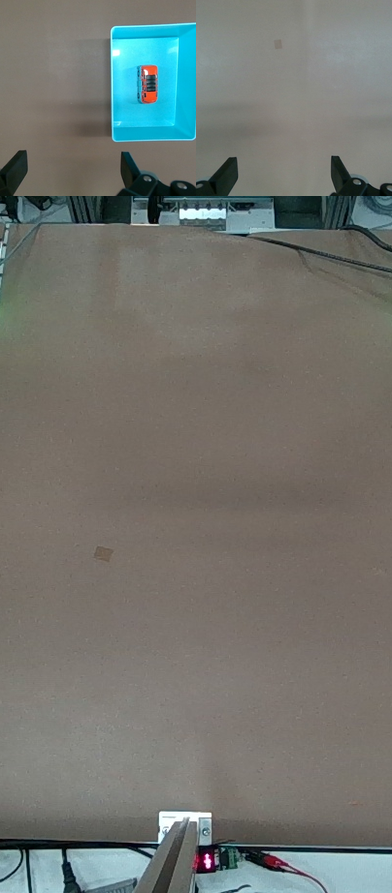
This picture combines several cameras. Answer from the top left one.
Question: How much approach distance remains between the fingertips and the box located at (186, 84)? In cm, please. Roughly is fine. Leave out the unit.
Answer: 31

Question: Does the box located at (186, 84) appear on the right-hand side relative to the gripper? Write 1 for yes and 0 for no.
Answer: 1

